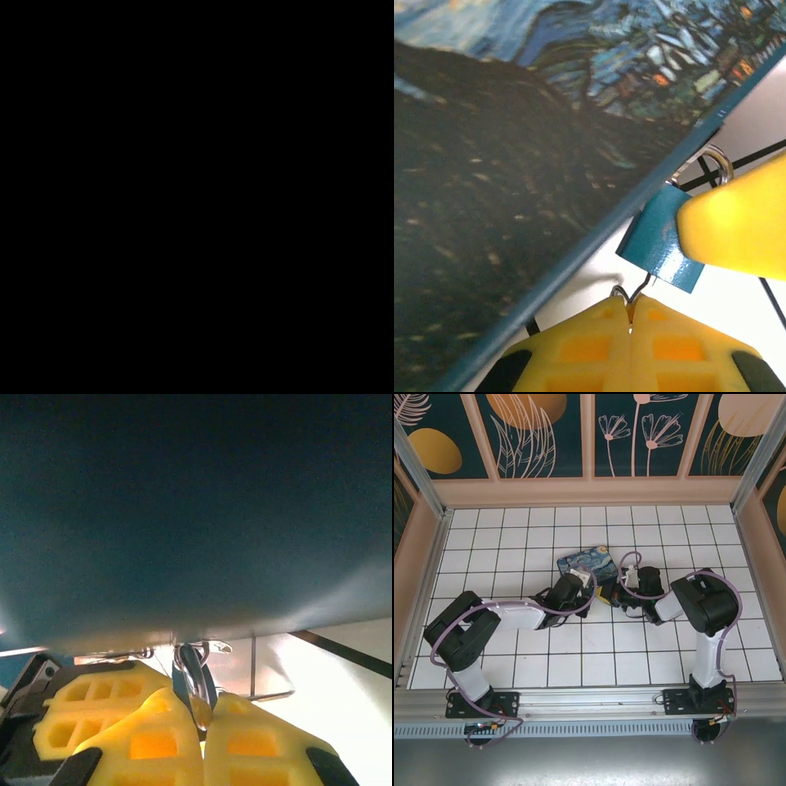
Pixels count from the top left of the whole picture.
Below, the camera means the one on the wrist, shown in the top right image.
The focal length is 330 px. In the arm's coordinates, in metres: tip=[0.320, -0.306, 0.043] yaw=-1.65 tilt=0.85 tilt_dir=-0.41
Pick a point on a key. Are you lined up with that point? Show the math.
Key: at (643, 285)
Where the gripper would land if lowered vertically: (600, 313)
Error right in the image ≈ 0.016 m
Error up in the image ≈ 0.011 m
Image right, in the arm's axes = (cos(yaw), sin(yaw)) = (cos(-1.65), sin(-1.65)) = (-0.079, -0.997)
Image up, in the arm's axes = (-sin(yaw), cos(yaw)) = (0.997, -0.079)
Move = error right × image right + error up × image up = 0.016 × (-0.079, -0.997) + 0.011 × (0.997, -0.079) = (0.010, -0.017) m
New position = tip + move = (0.320, -0.306) + (0.010, -0.017) = (0.330, -0.323) m
Distance to move = √(0.010² + (-0.017)²) = 0.01972 m
Lined up (within 0.02 m)? 0.01972 < 0.02, so yes
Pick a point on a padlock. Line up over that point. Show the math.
Padlock: at (653, 238)
Where the gripper would land if lowered vertically: (600, 313)
Error right in the image ≈ 0.003 m
Error up in the image ≈ 0.021 m
Image right, in the arm's axes = (cos(yaw), sin(yaw)) = (cos(-1.65), sin(-1.65)) = (-0.079, -0.997)
Image up, in the arm's axes = (-sin(yaw), cos(yaw)) = (0.997, -0.079)
Move = error right × image right + error up × image up = 0.003 × (-0.079, -0.997) + 0.021 × (0.997, -0.079) = (0.021, -0.005) m
New position = tip + move = (0.320, -0.306) + (0.021, -0.005) = (0.341, -0.311) m
Distance to move = √(0.021² + (-0.005)²) = 0.022 m
Already lined up (within 0.02 m)? 0.022 ≥ 0.02, so no
